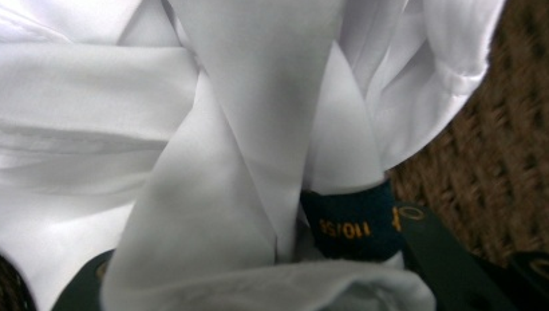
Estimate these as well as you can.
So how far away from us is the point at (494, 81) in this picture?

11.8 cm

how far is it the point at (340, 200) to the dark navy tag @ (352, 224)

0.6 cm

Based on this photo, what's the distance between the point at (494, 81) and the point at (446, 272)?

9.9 cm

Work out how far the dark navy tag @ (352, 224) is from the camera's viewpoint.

6.6 cm

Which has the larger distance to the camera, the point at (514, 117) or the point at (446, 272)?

the point at (514, 117)

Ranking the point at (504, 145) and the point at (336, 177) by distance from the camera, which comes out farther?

the point at (504, 145)

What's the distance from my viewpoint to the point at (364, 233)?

6.6 cm

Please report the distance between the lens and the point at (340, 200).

6.6 cm

